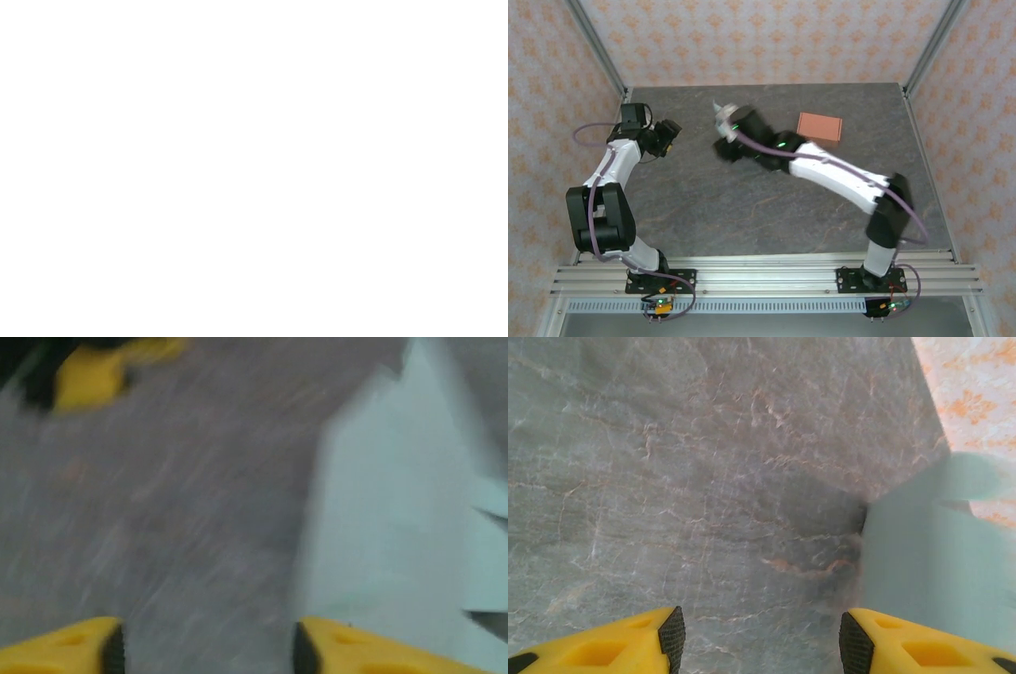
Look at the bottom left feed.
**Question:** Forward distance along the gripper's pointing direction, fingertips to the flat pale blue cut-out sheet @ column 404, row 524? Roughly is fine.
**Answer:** 23 cm

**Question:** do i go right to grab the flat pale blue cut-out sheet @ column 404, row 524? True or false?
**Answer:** True

